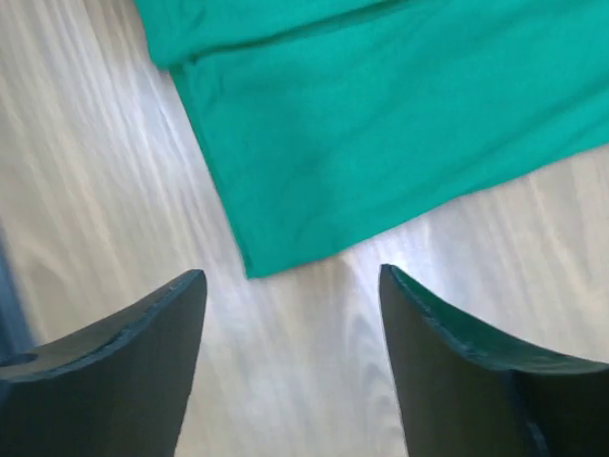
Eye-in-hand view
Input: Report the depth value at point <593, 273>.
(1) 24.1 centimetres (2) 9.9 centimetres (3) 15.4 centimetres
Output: (1) 24.1 centimetres
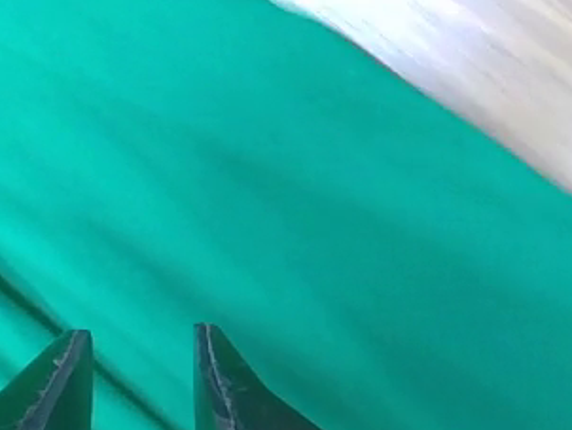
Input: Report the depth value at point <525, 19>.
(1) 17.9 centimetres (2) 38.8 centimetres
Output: (1) 17.9 centimetres
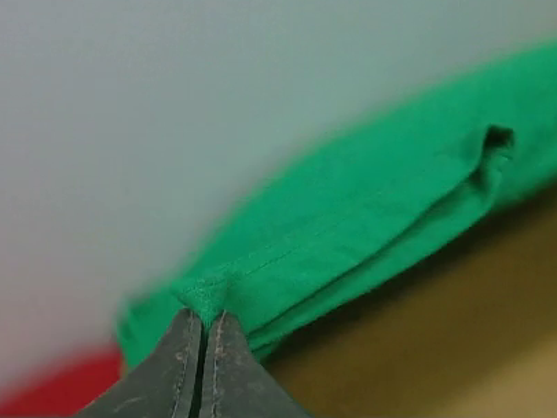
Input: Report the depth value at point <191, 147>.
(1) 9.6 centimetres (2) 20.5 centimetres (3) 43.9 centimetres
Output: (3) 43.9 centimetres
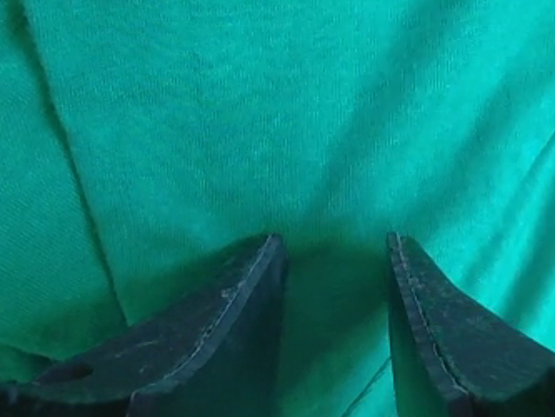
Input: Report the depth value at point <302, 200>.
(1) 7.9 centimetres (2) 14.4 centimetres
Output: (2) 14.4 centimetres
